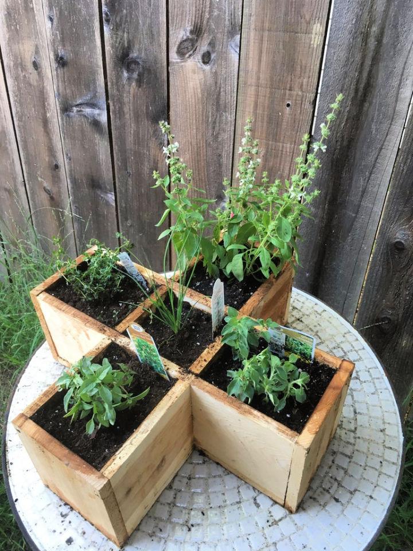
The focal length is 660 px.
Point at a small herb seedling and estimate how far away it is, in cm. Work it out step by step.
Position in the image: (260, 364)
Edge pixels: (228, 308), (300, 402)
Size in the image = sqrt((300 - 228)^2 + (402 - 308)^2) = 118 px
Actual size: about 18.3 cm
Depth = focal length * actual size / size in the image = 660 * 18.3 / 118 = 102.4 cm
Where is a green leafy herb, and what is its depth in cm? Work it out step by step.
Position in the image: (182, 204)
Edge pixels: (167, 123), (191, 257)
Size in the image = sqrt((191 - 167)^2 + (257 - 123)^2) = 136 px
Actual size: about 23.9 cm
Depth = focal length * actual size / size in the image = 660 * 23.9 / 136 = 116.0 cm
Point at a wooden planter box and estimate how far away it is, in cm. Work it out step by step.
Position in the image: (123, 469)
Edge pixels: (45, 483), (191, 438)
Size in the image = sqrt((191 - 45)^2 + (483 - 438)^2) = 153 px
Actual size: about 22.8 cm
Depth = focal length * actual size / size in the image = 660 * 22.8 / 153 = 98.4 cm
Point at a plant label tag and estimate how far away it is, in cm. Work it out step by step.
Position in the image: (146, 349)
Edge pixels: (129, 323), (167, 380)
Size in the image = sqrt((167 - 129)^2 + (380 - 323)^2) = 69 px
Actual size: about 10.7 cm
Depth = focal length * actual size / size in the image = 660 * 10.7 / 69 = 102.3 cm
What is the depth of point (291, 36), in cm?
129.7
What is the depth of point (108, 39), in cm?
150.5
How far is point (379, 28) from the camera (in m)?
1.240
